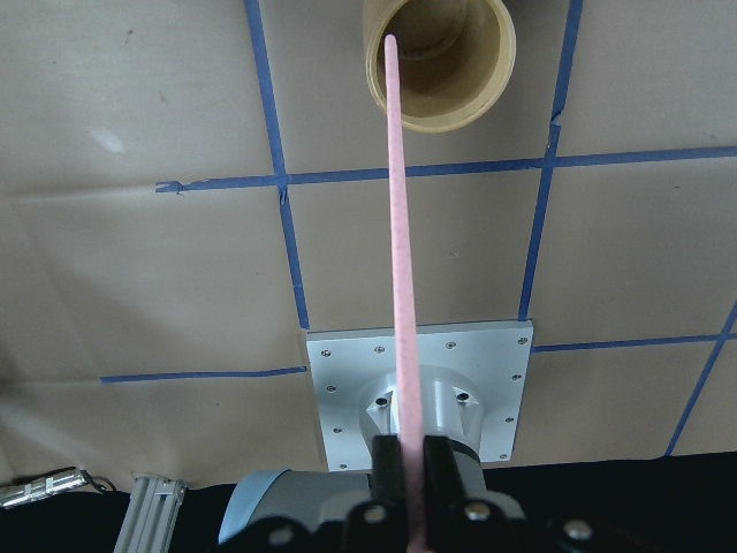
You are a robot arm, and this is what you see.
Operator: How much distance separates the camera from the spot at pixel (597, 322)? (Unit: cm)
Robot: Approx. 59.4cm.
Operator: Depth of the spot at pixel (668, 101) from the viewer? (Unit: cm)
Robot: Approx. 44.1cm.
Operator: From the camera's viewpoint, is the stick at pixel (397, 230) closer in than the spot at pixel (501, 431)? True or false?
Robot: True.
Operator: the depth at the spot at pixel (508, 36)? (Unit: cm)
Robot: Approx. 29.0cm.
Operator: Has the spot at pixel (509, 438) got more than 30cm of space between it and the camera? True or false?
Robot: True.
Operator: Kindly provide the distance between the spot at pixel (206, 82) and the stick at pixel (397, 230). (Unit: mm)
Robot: Approx. 307mm.
